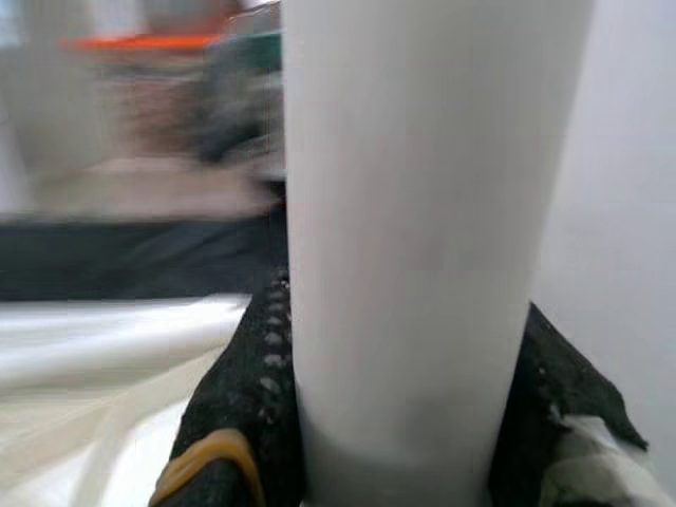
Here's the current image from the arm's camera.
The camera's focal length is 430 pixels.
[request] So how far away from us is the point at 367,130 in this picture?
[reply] 0.052 m.
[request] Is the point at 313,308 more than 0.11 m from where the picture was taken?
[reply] No.
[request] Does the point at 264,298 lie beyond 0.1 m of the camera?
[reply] No.
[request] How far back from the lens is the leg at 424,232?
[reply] 0.052 m.
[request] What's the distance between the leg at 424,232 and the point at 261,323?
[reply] 0.030 m.
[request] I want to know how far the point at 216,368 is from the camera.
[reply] 0.061 m.
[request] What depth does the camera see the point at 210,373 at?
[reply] 0.061 m.
